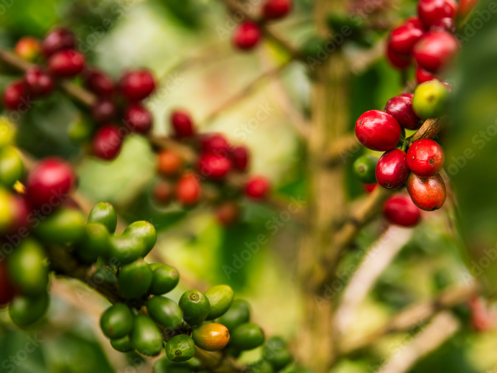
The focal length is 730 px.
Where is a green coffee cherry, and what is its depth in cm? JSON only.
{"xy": [29, 266], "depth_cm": 19.4}
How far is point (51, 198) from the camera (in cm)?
20.4
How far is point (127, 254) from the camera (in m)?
0.236
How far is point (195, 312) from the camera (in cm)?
25.0
